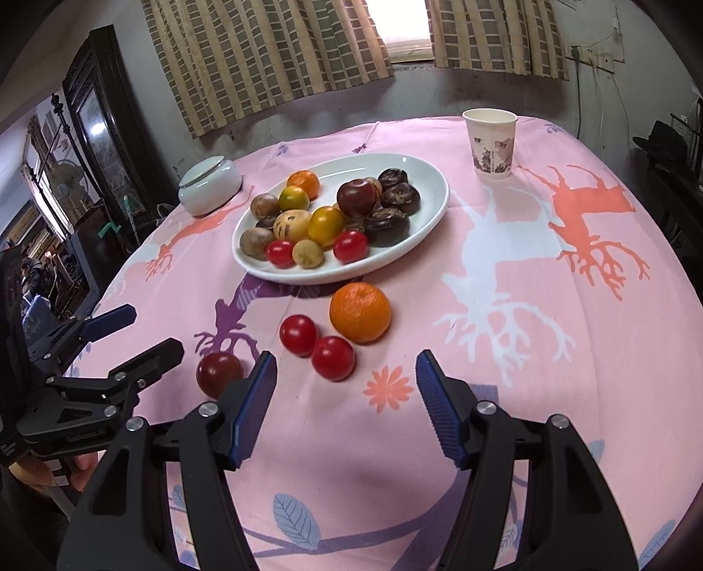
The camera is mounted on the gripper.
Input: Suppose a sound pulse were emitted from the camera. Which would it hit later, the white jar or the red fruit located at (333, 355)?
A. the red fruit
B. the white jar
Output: B
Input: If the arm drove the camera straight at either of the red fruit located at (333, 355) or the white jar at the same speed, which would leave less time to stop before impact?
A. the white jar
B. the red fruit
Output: B
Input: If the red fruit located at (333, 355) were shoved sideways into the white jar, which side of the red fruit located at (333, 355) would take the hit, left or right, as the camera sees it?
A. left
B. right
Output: A
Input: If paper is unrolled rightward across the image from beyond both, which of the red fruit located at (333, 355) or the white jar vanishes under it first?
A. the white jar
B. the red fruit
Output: A
